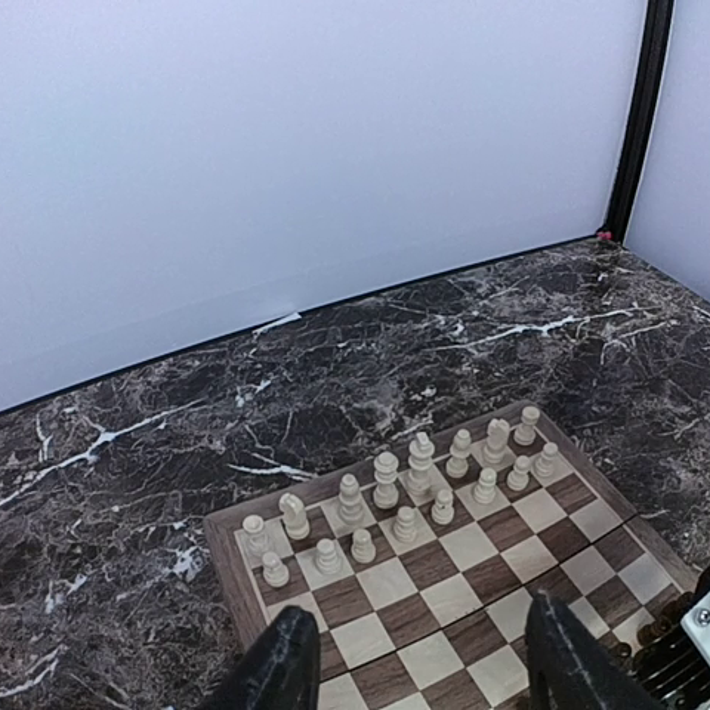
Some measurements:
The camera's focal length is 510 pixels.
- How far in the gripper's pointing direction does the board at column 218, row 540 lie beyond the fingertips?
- About 17.4 centimeters.
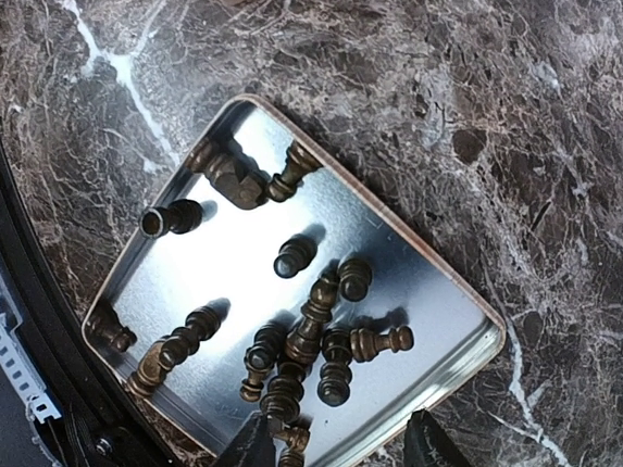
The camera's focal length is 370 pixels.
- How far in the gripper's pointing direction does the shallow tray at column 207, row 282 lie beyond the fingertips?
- About 8.9 centimeters.
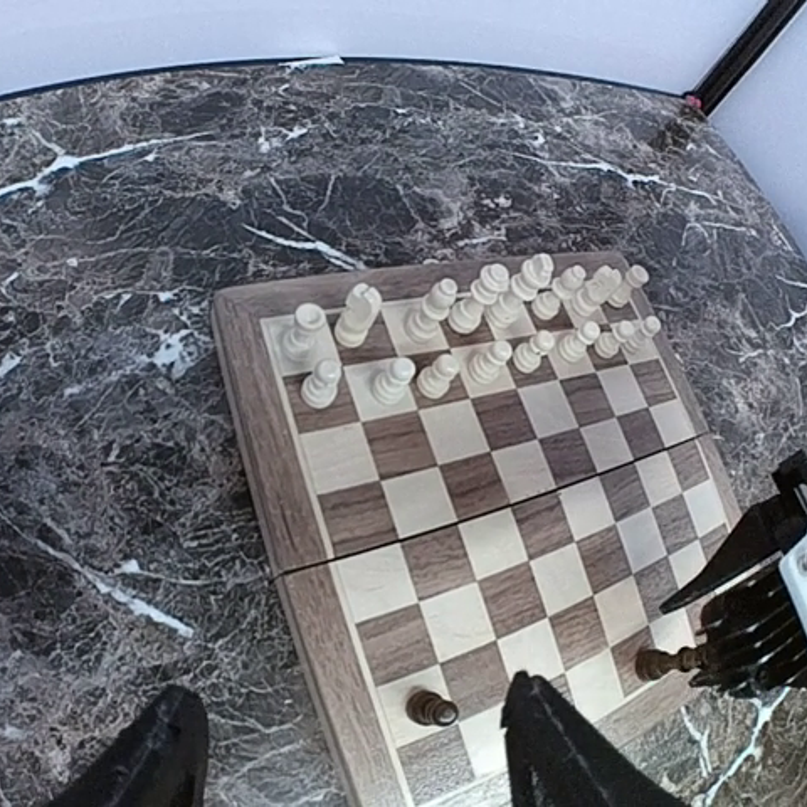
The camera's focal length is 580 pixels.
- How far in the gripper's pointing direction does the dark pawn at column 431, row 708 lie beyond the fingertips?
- About 7.9 centimeters.
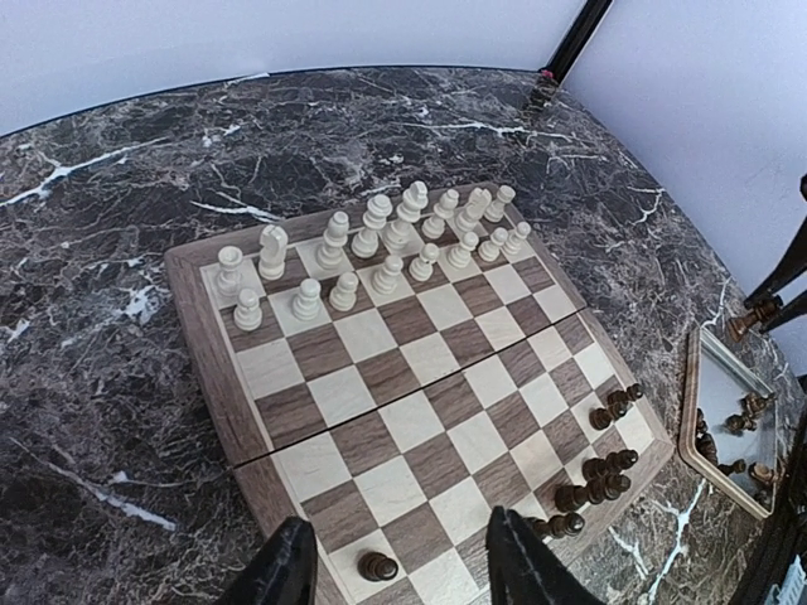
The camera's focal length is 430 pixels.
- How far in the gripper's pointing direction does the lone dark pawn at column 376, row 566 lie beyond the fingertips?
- About 4.5 centimeters.
